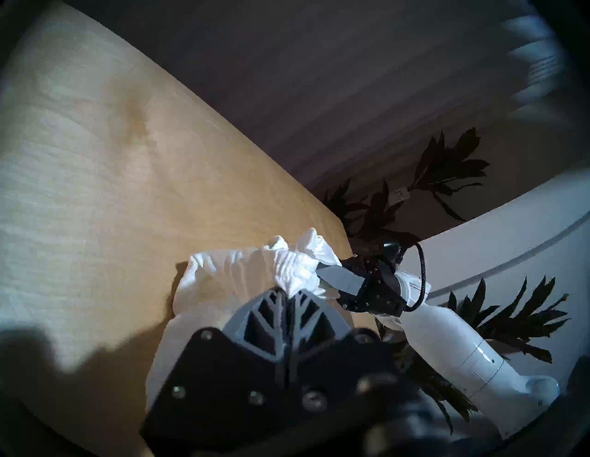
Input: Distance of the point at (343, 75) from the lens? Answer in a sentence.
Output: Looking through the camera, the point at (343, 75) is about 0.889 m away.
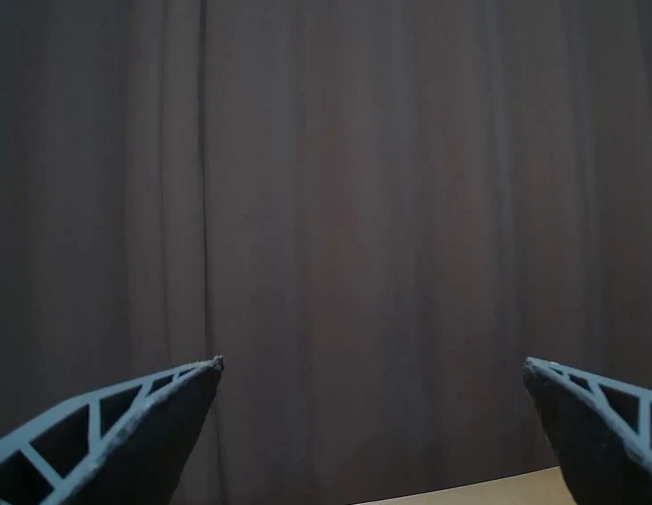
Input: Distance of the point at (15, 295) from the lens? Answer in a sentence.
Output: Looking through the camera, the point at (15, 295) is about 0.811 m away.
